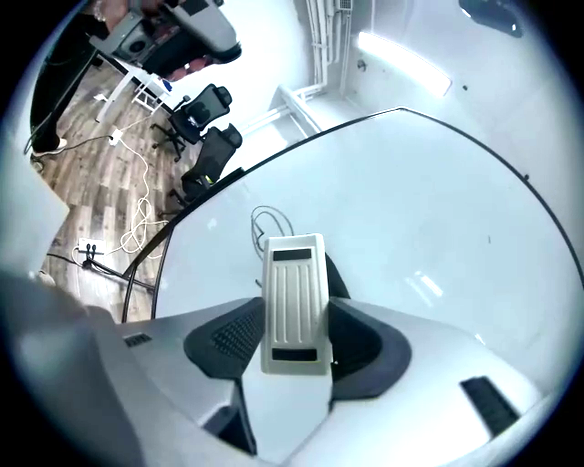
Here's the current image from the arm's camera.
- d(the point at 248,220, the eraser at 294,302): 190mm
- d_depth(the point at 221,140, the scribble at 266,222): 902mm
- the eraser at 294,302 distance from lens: 94mm
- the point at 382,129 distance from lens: 261mm
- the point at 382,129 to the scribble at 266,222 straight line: 357mm
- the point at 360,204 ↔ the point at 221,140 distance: 1524mm
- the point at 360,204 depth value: 180mm
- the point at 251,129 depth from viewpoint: 2199mm
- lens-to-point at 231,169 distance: 2299mm
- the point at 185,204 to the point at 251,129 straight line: 1973mm
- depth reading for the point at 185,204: 1157mm
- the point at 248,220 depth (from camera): 248mm
